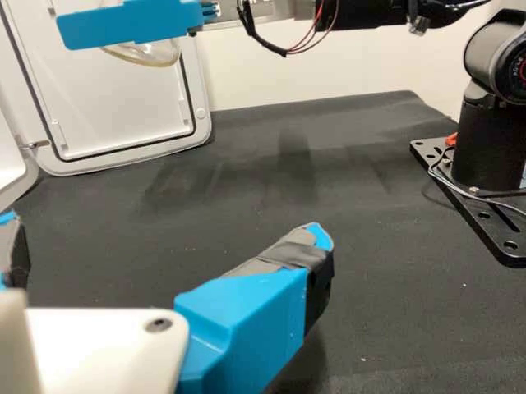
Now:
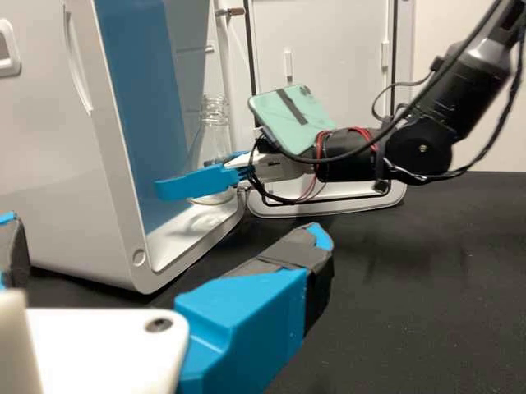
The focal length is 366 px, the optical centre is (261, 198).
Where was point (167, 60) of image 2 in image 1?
out of view
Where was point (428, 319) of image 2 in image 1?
[208, 235]
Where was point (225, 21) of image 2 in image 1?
out of view
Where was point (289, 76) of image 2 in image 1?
[51, 9]
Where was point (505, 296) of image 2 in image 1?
[275, 202]
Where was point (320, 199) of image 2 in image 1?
[125, 146]
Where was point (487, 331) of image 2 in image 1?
[254, 232]
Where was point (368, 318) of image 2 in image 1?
[154, 248]
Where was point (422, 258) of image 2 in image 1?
[217, 185]
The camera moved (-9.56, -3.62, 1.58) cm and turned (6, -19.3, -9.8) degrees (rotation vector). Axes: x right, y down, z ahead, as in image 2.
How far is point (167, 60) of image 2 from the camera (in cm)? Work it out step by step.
In image 1: out of view, so can't triangulate
Estimated depth ≈ 55.1 cm
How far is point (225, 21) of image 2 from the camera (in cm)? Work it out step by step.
In image 1: out of view, so can't triangulate
Estimated depth ≈ 52.0 cm
